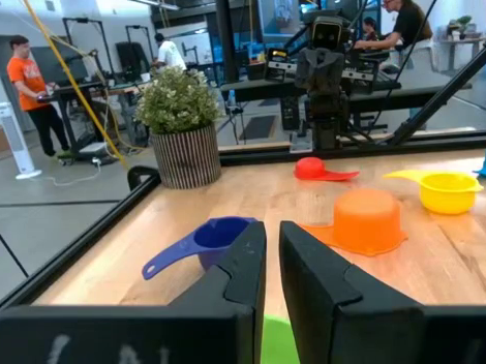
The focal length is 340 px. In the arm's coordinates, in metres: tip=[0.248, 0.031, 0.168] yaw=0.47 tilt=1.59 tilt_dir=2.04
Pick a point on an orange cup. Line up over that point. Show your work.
Orange cup: pixel (363, 233)
Where the gripper would land: below the image
Offset right in the image ≈ 0.106 m
Offset up in the image ≈ 0.256 m
Image right, in the arm's axes = (cos(yaw), sin(yaw)) = (cos(0.47), sin(0.47)) = (0.892, 0.453)
Image up, in the arm's axes = (-sin(yaw), cos(yaw)) = (-0.453, 0.892)
Move = offset right × image right + offset up × image up = 0.106 × (0.892, 0.453) + 0.256 × (-0.453, 0.892) = (-0.021, 0.276) m
New position = tip + move = (0.248, 0.031) + (-0.021, 0.276) = (0.227, 0.307) m
Length of the move = √((-0.021)² + 0.276²) = 0.277 m
Lined up before moving (within 0.02 m)? 0.277 ≥ 0.02, so no
